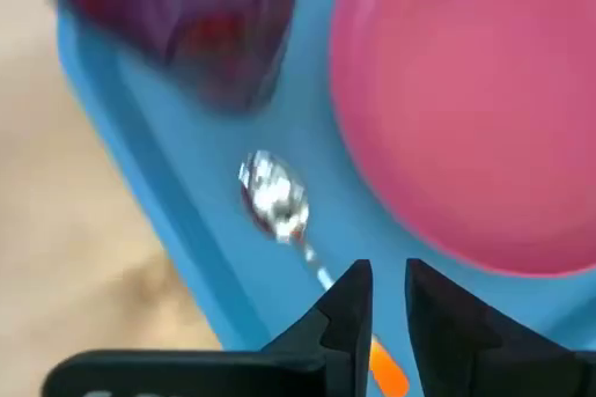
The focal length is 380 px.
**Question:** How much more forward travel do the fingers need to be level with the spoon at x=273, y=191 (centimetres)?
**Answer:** 13.6 centimetres

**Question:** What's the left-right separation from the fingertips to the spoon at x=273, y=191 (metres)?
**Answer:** 0.059 metres left

